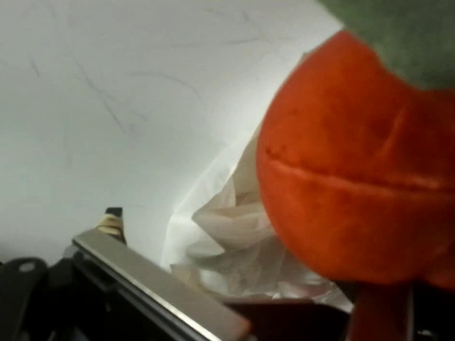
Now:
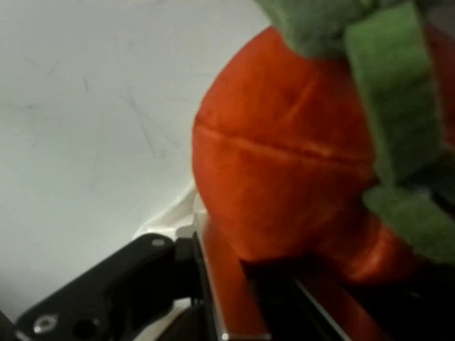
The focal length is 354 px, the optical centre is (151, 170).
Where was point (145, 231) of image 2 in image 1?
[132, 200]
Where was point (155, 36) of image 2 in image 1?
[95, 6]
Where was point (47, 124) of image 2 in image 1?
[3, 111]
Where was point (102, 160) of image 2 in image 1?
[72, 140]
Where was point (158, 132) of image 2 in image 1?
[124, 108]
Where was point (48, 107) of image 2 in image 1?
[0, 94]
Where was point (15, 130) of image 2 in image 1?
out of view
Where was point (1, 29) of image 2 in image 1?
out of view
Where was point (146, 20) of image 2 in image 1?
out of view
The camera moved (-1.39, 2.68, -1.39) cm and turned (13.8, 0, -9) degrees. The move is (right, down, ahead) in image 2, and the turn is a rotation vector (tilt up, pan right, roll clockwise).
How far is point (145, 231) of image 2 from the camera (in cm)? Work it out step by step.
In image 1: (132, 200)
Lens distortion: small
Without the rotation = (132, 200) rotated by (-13.8, 0, 9) degrees = (119, 285)
Disparity in y = 285 - 231 = 54 px
Pixels from centre = 285 - 170 = 115 px
Depth = (focal length * move down - pixels from centre * move ahead) / disparity = (354 * 2.68 - 115 * (-1.39)) / 54 = (948.72 - (-159.85)) / 54 = 1108.57 / 54 = 20.5 cm
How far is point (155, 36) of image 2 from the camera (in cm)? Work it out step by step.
In image 1: (95, 6)
Lens distortion: small
Without the rotation = (95, 6) rotated by (-13.8, 0, 9) degrees = (117, 95)
Disparity in y = 95 - 36 = 59 px
Pixels from centre = 95 - 170 = -75 px
Depth = (focal length * move down - pixels from centre * move ahead) / disparity = (354 * 2.68 - (-75) * (-1.39)) / 59 = (948.72 - 104.25) / 59 = 844.47 / 59 = 14.3 cm
